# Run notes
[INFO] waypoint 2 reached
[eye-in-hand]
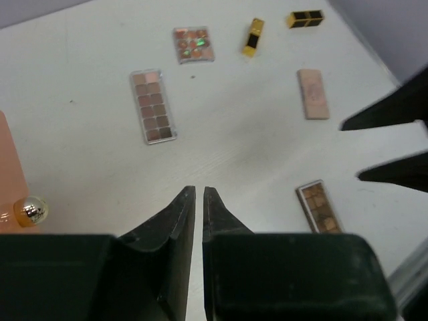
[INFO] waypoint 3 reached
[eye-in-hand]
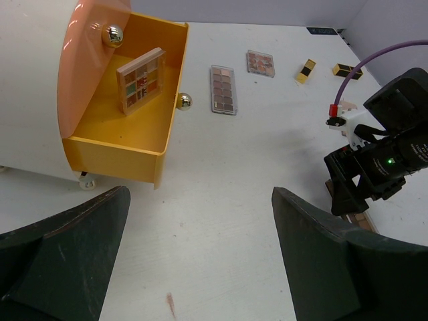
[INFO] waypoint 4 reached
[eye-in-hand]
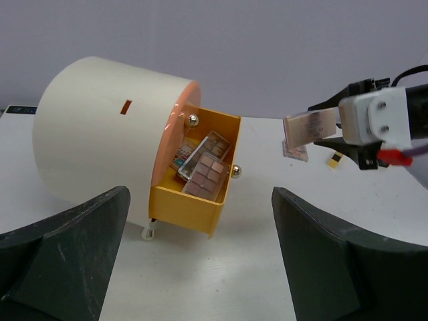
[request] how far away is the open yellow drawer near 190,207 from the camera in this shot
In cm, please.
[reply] The camera is separated from the open yellow drawer near 190,207 by 33.6 cm.
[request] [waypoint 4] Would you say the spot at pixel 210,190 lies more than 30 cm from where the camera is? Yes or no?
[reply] yes
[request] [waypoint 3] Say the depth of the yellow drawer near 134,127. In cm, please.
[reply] The camera sees the yellow drawer near 134,127 at a depth of 34.7 cm.
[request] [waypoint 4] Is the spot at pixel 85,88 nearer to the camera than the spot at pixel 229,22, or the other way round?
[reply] From the camera's viewpoint, the closer of the spot at pixel 229,22 and the spot at pixel 85,88 is the spot at pixel 85,88.
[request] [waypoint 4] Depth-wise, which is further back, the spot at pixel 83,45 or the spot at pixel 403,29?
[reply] Of the spot at pixel 83,45 and the spot at pixel 403,29, the one sitting further away is the spot at pixel 403,29.
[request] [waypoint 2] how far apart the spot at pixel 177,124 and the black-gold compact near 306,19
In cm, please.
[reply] The distance of the spot at pixel 177,124 from the black-gold compact near 306,19 is about 35.7 cm.
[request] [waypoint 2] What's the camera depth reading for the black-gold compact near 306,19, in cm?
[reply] From the look of it, the black-gold compact near 306,19 is 53.7 cm from the camera.
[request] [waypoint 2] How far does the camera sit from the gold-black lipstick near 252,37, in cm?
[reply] From the look of it, the gold-black lipstick near 252,37 is 49.7 cm from the camera.
